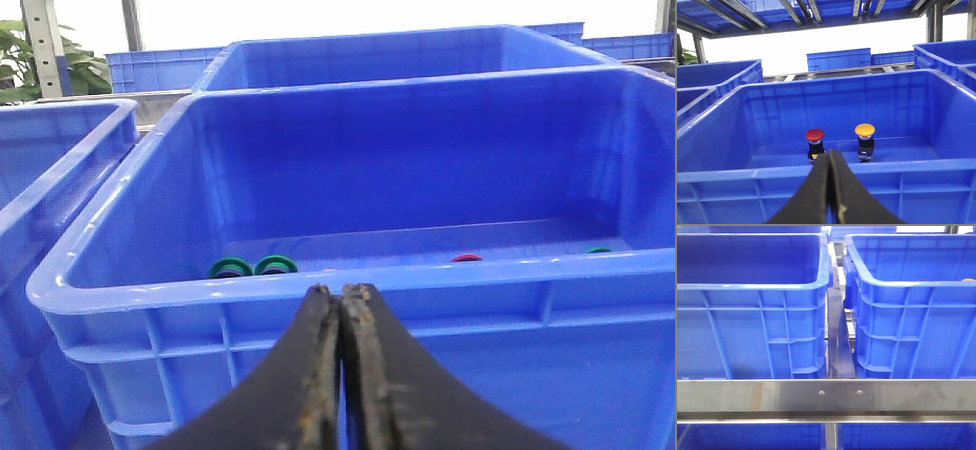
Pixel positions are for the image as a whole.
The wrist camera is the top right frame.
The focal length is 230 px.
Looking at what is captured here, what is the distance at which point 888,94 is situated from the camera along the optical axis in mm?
510

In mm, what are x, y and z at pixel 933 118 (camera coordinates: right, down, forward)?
(225, 25, 481)

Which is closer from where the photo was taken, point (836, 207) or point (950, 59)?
point (836, 207)

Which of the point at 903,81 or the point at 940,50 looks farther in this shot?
the point at 940,50

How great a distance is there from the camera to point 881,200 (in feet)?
0.746

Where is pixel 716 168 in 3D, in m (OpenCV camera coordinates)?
(-0.183, 0.104, 0.392)

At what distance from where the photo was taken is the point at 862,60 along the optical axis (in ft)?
5.187

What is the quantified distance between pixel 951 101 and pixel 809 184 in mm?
394

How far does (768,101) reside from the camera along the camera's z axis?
53.0 centimetres

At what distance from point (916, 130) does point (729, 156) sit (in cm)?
40.9

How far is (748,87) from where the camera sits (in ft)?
1.709

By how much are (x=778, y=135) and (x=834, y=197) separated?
491 millimetres

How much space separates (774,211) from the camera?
23.9 cm

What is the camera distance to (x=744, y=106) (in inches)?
20.44

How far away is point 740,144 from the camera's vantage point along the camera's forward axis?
48.6 centimetres

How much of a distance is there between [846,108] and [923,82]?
0.174m
